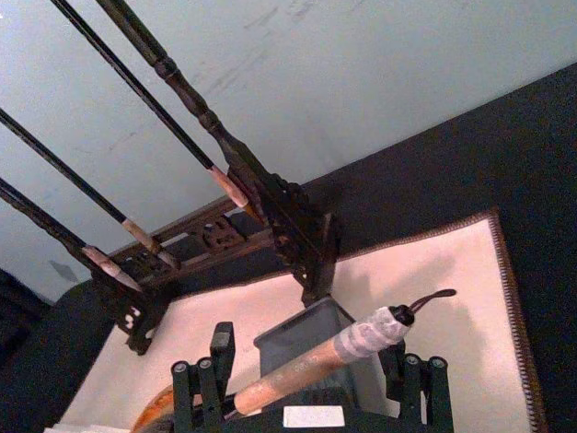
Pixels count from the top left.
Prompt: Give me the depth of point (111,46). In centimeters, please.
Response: Approximately 40.7 cm.

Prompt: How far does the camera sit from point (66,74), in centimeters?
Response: I'd estimate 44.5 cm.

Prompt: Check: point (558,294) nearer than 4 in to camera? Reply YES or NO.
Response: NO.

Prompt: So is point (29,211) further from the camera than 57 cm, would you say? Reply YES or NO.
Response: NO.

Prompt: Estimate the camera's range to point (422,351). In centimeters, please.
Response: Around 21.6 cm.

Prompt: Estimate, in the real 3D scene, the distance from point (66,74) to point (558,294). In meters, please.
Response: My estimate is 0.536 m.

